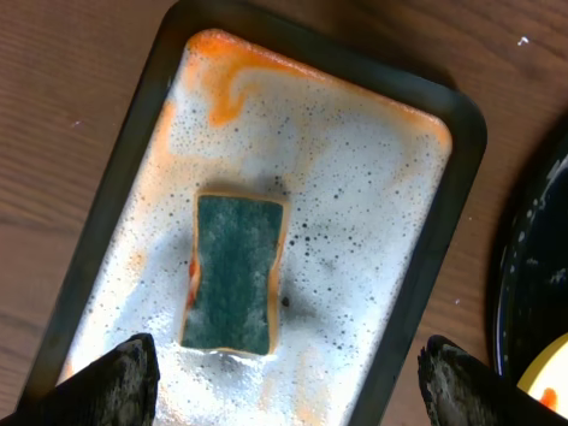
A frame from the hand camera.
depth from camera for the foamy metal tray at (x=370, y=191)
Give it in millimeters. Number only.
247
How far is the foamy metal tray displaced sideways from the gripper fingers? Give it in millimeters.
right 51
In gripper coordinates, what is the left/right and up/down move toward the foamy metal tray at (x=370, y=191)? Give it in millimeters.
right 51, down 22
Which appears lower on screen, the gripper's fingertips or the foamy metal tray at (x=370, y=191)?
the gripper's fingertips
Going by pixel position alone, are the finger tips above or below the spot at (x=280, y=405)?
above
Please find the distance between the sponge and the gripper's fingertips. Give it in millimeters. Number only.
128
